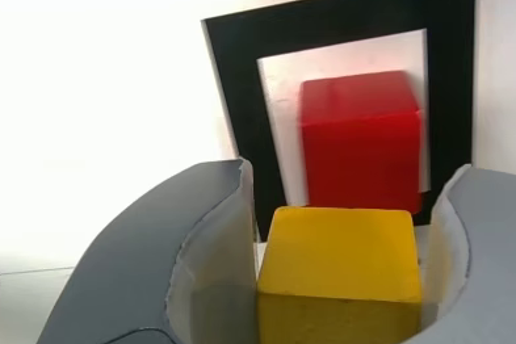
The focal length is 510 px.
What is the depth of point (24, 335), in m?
0.308
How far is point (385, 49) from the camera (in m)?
0.190
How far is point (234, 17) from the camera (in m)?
0.189
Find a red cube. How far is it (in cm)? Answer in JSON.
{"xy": [360, 120], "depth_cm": 16.5}
